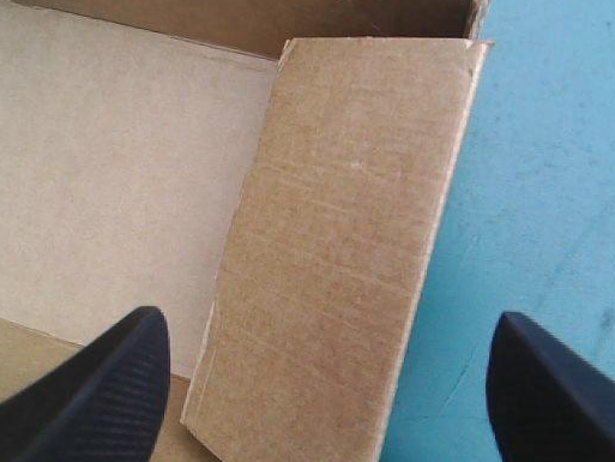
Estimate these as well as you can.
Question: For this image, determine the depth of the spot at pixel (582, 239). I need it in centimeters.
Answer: 28.7 centimeters or so.

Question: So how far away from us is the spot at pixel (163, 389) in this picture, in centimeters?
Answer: The spot at pixel (163, 389) sits about 12.1 centimeters away.

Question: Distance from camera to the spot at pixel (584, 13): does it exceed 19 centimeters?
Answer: yes

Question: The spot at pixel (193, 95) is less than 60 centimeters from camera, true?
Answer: yes

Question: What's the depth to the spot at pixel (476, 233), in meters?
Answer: About 0.296 meters from the camera.

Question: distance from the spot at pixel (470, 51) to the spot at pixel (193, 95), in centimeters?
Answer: Around 19.4 centimeters.

